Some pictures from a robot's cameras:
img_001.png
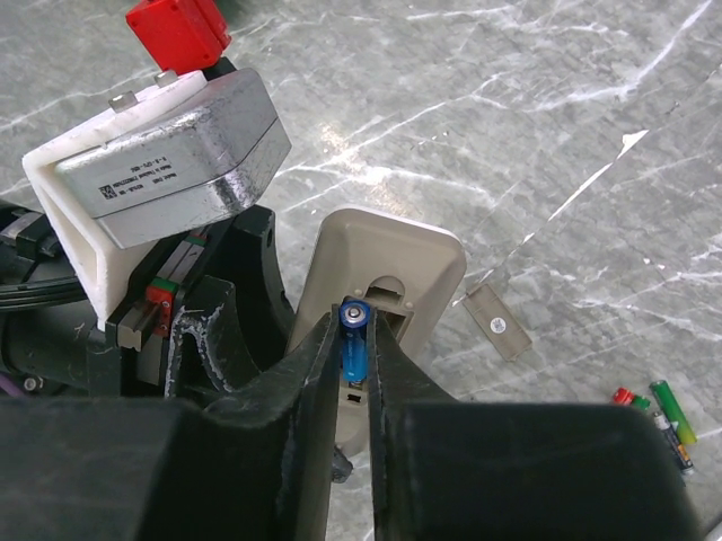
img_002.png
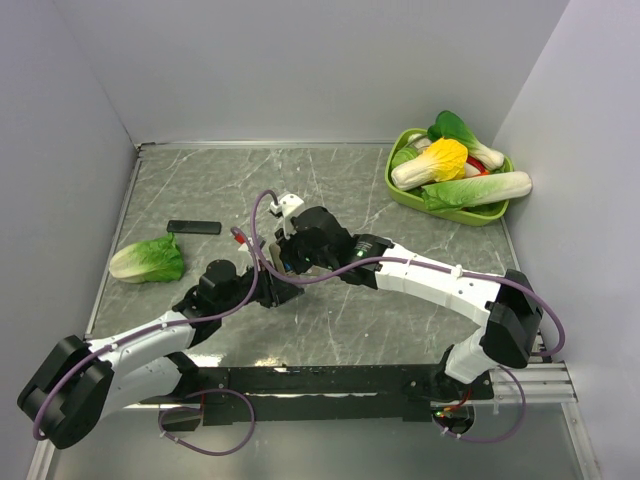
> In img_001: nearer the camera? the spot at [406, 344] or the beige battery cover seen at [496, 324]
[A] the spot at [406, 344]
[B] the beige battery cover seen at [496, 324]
A
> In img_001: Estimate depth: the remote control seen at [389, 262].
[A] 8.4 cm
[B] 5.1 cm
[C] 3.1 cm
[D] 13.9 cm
D
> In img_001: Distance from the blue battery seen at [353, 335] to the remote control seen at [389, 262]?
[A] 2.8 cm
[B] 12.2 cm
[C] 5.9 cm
A
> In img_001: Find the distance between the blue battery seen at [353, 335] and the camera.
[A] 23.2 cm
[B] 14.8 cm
B
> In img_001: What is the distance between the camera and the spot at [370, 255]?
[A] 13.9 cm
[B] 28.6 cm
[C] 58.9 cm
A
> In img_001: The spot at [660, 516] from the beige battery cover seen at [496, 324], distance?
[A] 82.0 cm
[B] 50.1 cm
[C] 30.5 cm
C
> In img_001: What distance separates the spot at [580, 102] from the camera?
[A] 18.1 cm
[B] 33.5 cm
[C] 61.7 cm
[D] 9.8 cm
B
